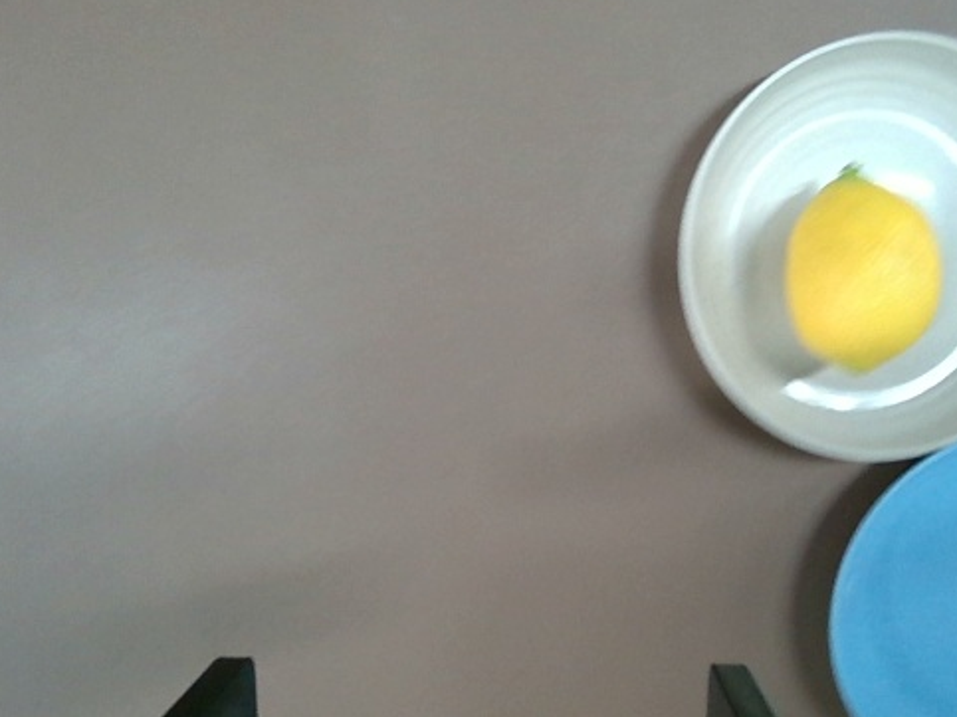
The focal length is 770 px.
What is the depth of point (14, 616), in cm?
38.2
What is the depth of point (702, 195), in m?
0.352
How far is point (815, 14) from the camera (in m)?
0.366
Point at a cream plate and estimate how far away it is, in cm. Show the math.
Pixel: (942, 123)
Edges: (884, 32), (884, 460)
Size in pixels = 460 - 32 = 428 px
True size ~ 19.7 cm
Depth = focal length * true size / size in pixels = 770 * 19.7 / 428 = 35.4 cm
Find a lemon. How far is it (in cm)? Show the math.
Pixel: (862, 262)
Edges: (812, 351), (908, 203)
Size in pixels = sqrt((908 - 812)**2 + (351 - 203)**2) = 176 px
True size ~ 7.3 cm
Depth = focal length * true size / size in pixels = 770 * 7.3 / 176 = 31.9 cm
